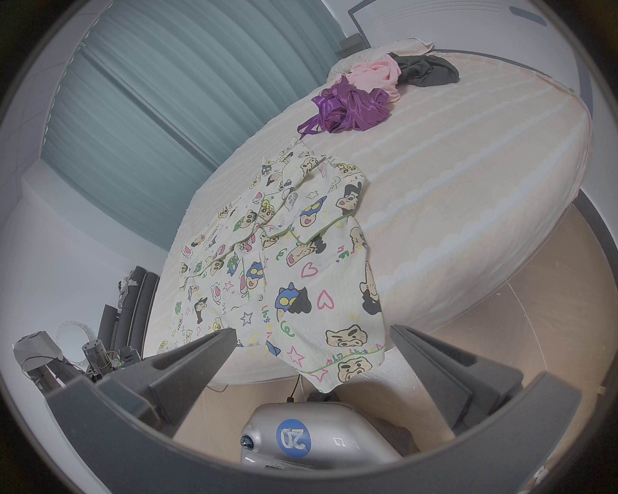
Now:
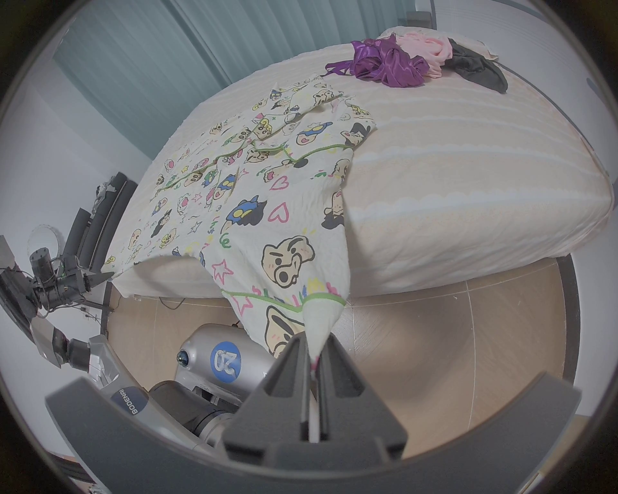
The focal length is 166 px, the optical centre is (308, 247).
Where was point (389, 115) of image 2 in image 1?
[376, 164]
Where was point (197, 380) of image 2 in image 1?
[267, 460]
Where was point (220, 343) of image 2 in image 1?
[283, 422]
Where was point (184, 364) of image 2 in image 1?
[250, 447]
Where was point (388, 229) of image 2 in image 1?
[420, 285]
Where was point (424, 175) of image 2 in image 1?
[433, 217]
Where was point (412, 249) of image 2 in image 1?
[447, 291]
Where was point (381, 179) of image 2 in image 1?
[396, 238]
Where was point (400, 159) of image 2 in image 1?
[406, 210]
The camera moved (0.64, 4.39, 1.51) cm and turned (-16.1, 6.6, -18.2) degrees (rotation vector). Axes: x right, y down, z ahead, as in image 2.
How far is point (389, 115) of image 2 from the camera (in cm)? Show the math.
Same point in image 1: (376, 164)
Lens distortion: too large to triangulate
Depth by eye ≈ 20.5 cm
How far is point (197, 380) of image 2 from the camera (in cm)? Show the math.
Same point in image 1: (267, 460)
Lens distortion: too large to triangulate
Depth by eye ≈ 29.0 cm
